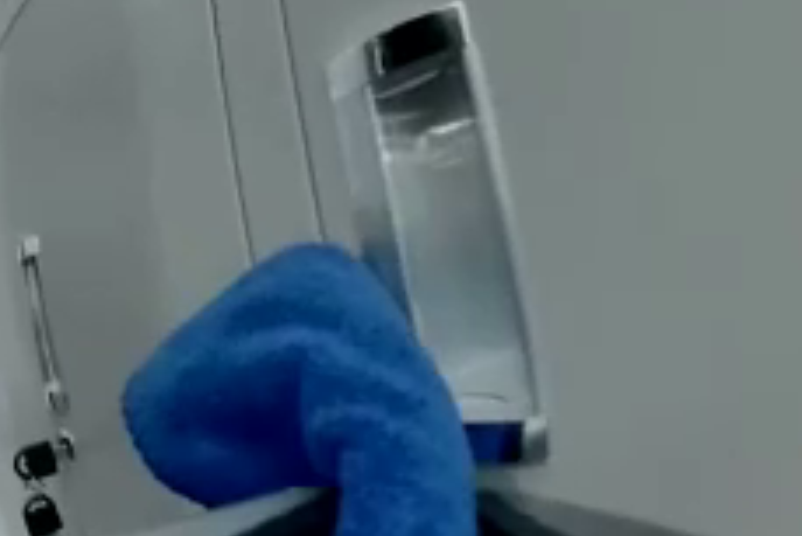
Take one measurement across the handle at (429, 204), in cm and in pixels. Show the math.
Physical size ≈ 10.4 cm
Opposite edges: (399, 21), (466, 425)
Size in pixels = √((466 - 399)² + (425 - 21)²) = 410 px
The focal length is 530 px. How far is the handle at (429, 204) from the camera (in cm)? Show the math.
Depth = focal length × physical size / size in pixels = 530 × 10.4 / 410 = 13.4 cm
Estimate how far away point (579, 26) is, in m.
0.106
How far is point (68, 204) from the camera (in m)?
0.253
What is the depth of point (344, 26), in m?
0.141
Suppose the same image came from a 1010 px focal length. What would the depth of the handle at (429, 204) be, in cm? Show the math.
Depth = focal length × physical size / size in pixels = 1010 × 10.4 / 410 = 25.6 cm
